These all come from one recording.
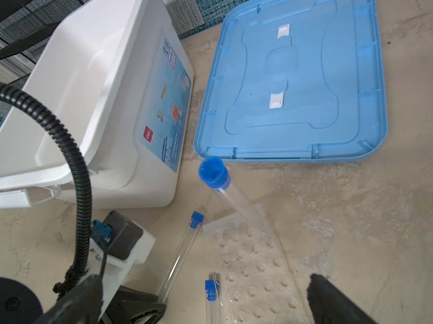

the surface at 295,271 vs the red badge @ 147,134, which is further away the red badge @ 147,134
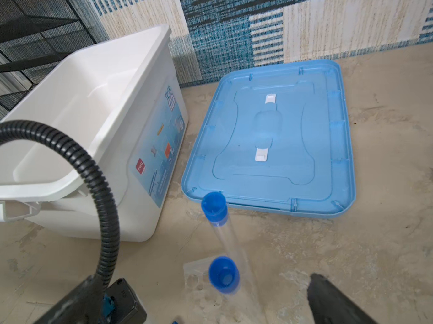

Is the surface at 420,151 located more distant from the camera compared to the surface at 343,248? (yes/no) yes
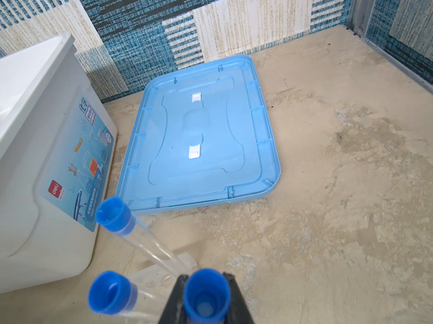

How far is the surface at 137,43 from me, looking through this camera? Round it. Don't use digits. forty-nine centimetres
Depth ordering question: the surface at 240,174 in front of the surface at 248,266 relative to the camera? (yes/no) no
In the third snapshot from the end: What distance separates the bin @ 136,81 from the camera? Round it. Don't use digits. twenty-five centimetres
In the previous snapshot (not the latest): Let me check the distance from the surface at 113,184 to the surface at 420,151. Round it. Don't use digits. thirty-nine centimetres
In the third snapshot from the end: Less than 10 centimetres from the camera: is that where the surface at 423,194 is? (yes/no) no
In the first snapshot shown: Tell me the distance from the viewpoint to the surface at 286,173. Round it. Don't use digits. twenty-eight centimetres
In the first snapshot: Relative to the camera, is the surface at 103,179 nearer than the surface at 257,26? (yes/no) yes
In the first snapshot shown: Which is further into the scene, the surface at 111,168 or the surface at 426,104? the surface at 426,104
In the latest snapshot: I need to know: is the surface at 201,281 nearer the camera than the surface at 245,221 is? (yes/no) yes
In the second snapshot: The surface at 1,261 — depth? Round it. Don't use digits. thirty-six centimetres
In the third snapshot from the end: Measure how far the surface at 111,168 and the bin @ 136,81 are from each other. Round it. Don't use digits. eleven centimetres
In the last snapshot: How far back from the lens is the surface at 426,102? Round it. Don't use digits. thirty-two centimetres
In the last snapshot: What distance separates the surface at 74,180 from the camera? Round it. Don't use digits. twenty-seven centimetres
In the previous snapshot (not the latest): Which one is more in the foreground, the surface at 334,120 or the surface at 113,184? the surface at 113,184
